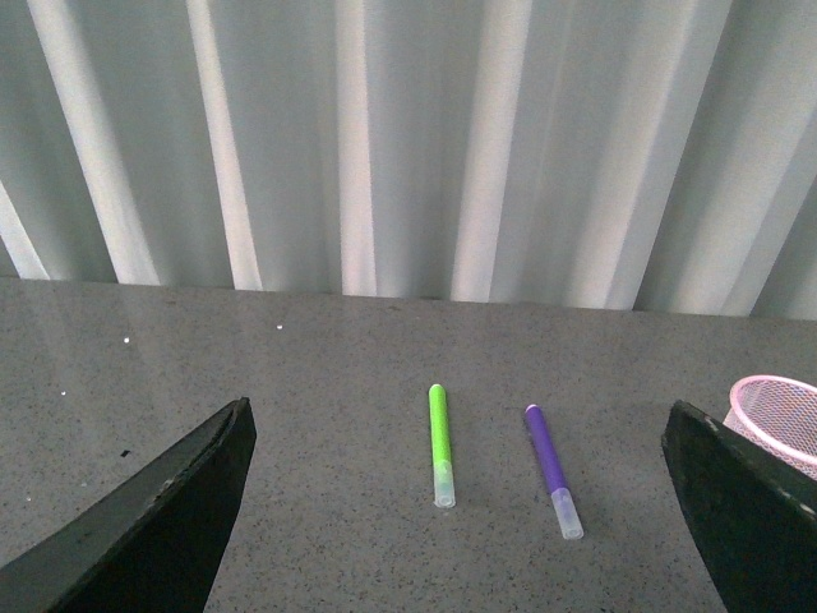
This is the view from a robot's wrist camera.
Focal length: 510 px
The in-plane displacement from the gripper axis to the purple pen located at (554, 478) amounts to 11.2 cm right and 25.5 cm down.
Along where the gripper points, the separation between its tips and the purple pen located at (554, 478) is 21.6 cm.
